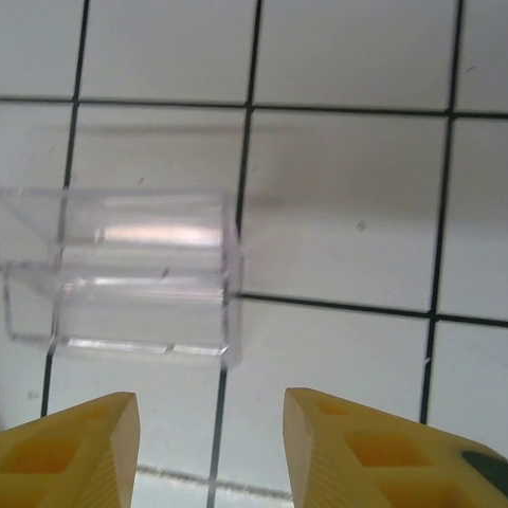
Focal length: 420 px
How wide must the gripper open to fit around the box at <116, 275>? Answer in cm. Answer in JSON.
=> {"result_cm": 8.8}
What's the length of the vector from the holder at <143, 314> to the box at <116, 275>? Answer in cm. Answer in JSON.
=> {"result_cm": 2.6}
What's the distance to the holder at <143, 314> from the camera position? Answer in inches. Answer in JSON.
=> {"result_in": 9.0}
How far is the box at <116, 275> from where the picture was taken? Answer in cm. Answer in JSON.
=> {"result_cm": 23.1}
